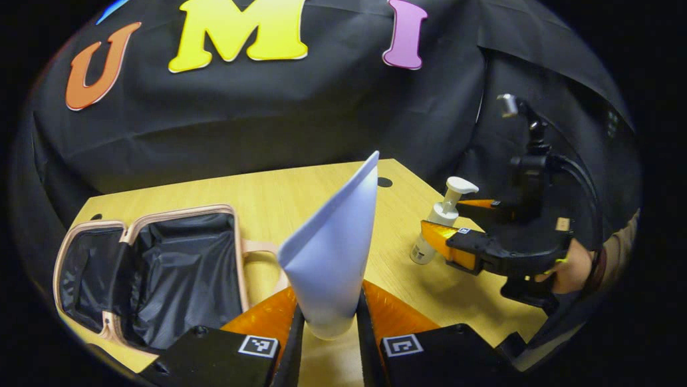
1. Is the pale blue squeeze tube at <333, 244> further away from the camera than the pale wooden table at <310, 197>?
no
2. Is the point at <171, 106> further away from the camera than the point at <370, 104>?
no
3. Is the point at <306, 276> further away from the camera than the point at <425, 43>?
no
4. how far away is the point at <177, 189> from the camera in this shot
0.434m
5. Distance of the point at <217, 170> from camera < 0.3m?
no
